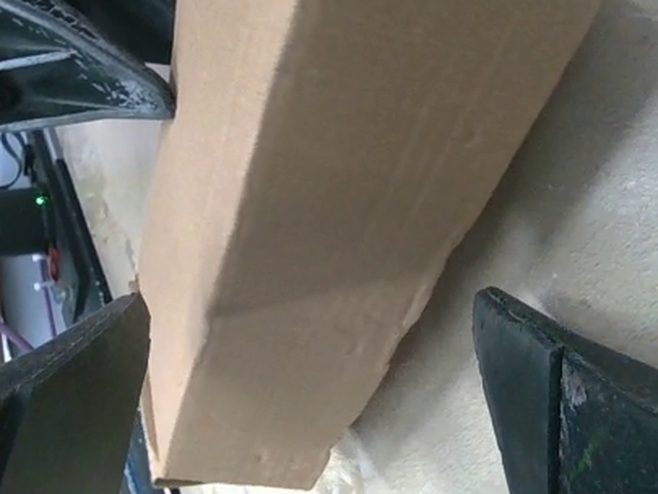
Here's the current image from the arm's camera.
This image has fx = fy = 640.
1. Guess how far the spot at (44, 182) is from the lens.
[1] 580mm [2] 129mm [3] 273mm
[1] 580mm
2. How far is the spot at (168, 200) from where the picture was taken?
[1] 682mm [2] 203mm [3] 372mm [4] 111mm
[2] 203mm
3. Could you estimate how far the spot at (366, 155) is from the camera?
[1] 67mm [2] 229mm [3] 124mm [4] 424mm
[3] 124mm
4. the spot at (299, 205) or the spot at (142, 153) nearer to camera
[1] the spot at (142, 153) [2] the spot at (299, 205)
[2] the spot at (299, 205)
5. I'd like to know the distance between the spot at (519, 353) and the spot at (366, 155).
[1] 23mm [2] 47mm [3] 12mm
[2] 47mm
